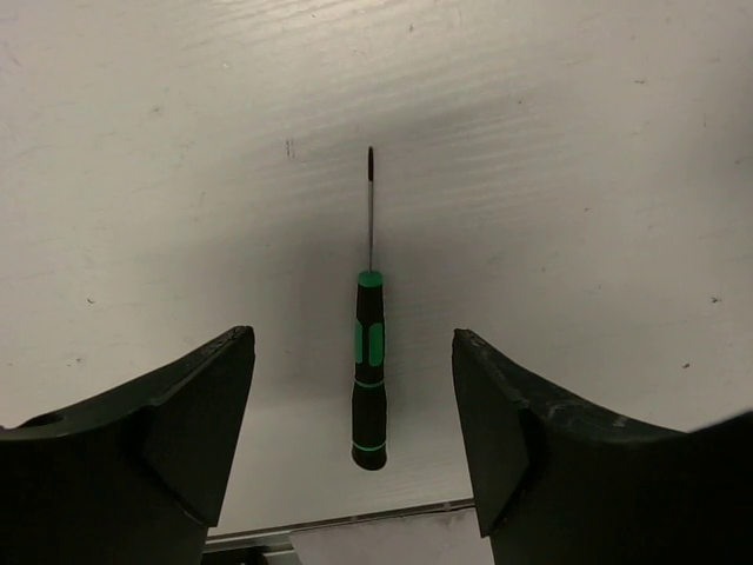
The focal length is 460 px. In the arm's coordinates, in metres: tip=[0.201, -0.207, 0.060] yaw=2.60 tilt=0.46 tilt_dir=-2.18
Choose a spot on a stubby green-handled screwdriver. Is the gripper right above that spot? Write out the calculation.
Stubby green-handled screwdriver: at (370, 397)
Going straight down, the gripper lands at: (352, 279)
Error right in the picture ≈ 0.007 m
Error up in the picture ≈ -0.053 m
Picture right, in the arm's axes = (cos(yaw), sin(yaw)) = (cos(2.60), sin(2.60)) = (-0.857, 0.516)
Picture up, in the arm's axes = (-sin(yaw), cos(yaw)) = (-0.516, -0.857)
Move = error right × picture right + error up × picture up = 0.007 × (-0.857, 0.516) + (-0.053) × (-0.516, -0.857) = (0.021, 0.049) m
New position = tip + move = (0.201, -0.207) + (0.021, 0.049) = (0.222, -0.158) m
Distance to move = √(0.021² + 0.049²) = 0.053 m
Lined up (within 0.02 m)? 0.053 ≥ 0.02, so no
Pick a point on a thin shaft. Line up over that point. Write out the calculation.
Thin shaft: at (370, 147)
Going straight down, the gripper lands at: (352, 279)
Error right in the picture ≈ 0.007 m
Error up in the picture ≈ 0.054 m
Picture right, in the arm's axes = (cos(yaw), sin(yaw)) = (cos(2.60), sin(2.60)) = (-0.857, 0.516)
Picture up, in the arm's axes = (-sin(yaw), cos(yaw)) = (-0.516, -0.857)
Move = error right × picture right + error up × picture up = 0.007 × (-0.857, 0.516) + 0.054 × (-0.516, -0.857) = (-0.034, -0.043) m
New position = tip + move = (0.201, -0.207) + (-0.034, -0.043) = (0.167, -0.250) m
Distance to move = √((-0.034)² + (-0.043)²) = 0.055 m
Lined up already (within 0.02 m)? 0.055 ≥ 0.02, so no
